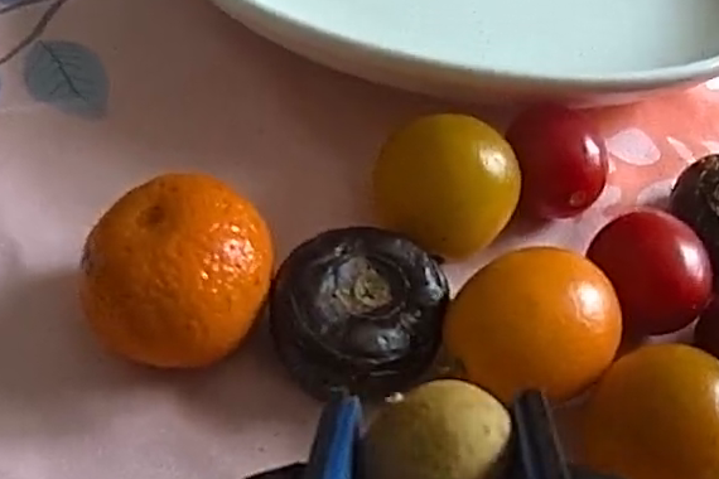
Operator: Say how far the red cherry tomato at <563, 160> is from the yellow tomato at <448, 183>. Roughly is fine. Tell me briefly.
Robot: Roughly 3 centimeters.
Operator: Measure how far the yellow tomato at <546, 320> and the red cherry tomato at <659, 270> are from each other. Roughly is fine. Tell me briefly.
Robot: Best guess: 4 centimeters.
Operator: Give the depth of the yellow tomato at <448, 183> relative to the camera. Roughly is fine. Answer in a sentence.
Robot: That's 18 centimeters.
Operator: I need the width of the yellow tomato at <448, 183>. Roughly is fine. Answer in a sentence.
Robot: It measures about 3 centimeters.
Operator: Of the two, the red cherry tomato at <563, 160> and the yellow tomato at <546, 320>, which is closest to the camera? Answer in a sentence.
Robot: It looks like the yellow tomato is nearer.
